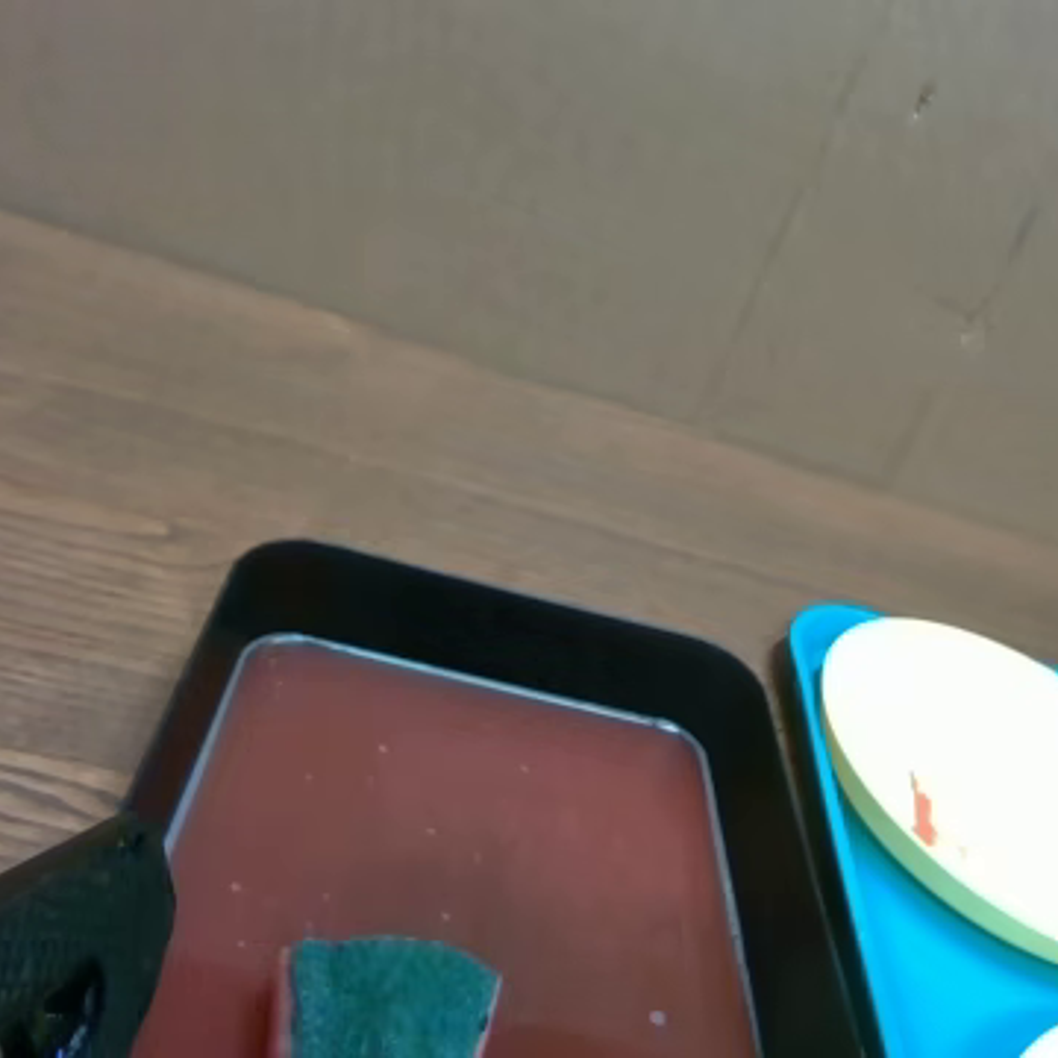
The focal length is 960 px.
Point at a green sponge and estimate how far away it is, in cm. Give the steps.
Pixel: (392, 994)
Endpoints: (286, 996), (498, 996)
Size in pixels = 498 - 286 = 212 px
Actual size ≈ 4.7 cm
Distance from the camera = focal length · actual size / size in pixels = 960 · 4.7 / 212 = 21.3 cm
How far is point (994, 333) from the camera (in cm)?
62.4
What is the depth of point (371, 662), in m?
0.335
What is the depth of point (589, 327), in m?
0.603
